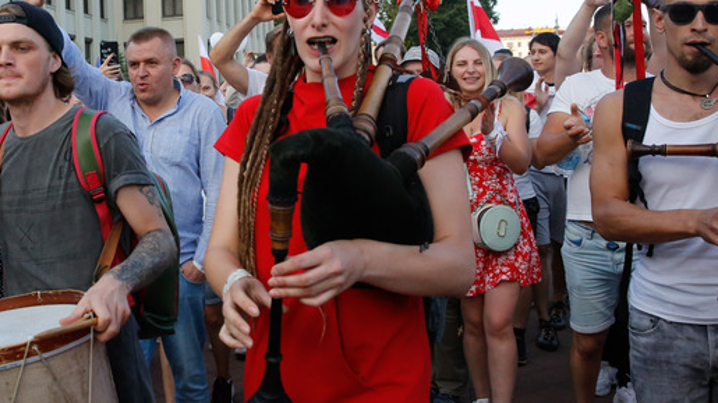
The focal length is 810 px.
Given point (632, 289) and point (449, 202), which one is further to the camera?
point (632, 289)

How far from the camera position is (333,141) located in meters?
1.58

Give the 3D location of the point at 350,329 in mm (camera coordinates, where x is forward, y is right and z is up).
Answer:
(2027, -24, -314)

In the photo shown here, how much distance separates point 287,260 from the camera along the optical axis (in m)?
1.65

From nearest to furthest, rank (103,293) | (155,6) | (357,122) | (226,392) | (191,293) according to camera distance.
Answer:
(357,122), (103,293), (191,293), (226,392), (155,6)

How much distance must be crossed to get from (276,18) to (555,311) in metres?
5.36

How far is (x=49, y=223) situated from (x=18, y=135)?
0.37 metres

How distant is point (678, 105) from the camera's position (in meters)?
2.99

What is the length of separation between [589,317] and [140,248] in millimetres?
2807

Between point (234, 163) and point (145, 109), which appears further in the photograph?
point (145, 109)

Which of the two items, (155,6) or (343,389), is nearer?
(343,389)

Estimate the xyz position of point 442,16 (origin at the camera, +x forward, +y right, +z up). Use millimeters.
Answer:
(50486, 5042, 11362)

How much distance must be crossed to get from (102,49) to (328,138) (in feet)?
31.6

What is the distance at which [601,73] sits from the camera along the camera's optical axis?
5.22m

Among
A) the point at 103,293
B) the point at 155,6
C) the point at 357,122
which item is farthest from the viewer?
the point at 155,6

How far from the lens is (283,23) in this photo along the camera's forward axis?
2.52 m

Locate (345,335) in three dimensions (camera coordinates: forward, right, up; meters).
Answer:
(2.03, -0.04, -0.33)

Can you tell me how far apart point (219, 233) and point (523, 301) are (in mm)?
3802

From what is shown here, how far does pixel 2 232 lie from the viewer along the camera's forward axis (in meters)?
2.83

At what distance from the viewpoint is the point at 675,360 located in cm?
295

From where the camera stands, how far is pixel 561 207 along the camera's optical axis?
709 centimetres

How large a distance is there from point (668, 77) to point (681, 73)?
7 centimetres

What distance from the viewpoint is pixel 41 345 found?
205 centimetres
